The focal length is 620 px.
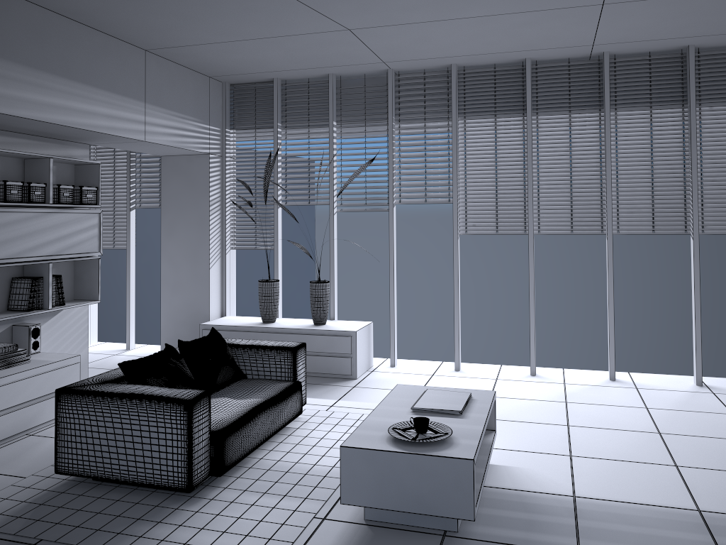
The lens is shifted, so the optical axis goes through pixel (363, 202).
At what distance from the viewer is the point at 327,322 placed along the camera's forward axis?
6.41 meters

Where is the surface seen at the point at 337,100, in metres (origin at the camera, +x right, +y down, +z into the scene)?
(-0.27, -1.10, 6.72)

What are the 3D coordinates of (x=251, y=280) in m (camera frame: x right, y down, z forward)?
(-2.99, 2.08, 16.72)

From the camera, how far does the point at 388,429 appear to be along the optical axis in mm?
3205

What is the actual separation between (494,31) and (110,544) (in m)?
4.42

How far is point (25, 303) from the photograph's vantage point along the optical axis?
485 centimetres

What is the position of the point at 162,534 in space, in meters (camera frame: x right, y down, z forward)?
(-0.96, 1.58, 2.98)

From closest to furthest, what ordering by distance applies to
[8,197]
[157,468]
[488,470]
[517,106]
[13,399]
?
1. [157,468]
2. [488,470]
3. [13,399]
4. [8,197]
5. [517,106]

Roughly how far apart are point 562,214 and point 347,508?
12.4 feet

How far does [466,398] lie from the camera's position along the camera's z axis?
3766 millimetres

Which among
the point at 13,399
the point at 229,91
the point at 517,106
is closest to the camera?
the point at 13,399

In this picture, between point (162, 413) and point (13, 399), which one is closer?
point (162, 413)

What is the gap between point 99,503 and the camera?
3.31 metres

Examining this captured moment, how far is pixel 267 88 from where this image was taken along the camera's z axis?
721 centimetres

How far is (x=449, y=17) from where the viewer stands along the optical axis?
15.9ft

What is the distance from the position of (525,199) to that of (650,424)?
7.72ft

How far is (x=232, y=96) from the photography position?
725 centimetres

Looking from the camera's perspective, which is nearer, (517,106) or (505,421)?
(505,421)

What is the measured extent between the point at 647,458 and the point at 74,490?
3396 millimetres

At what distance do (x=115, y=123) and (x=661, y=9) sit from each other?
175 inches

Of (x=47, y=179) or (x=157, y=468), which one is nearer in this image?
(x=157, y=468)

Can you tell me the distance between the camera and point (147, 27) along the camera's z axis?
16.5ft

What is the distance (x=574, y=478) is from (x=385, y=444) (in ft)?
4.21
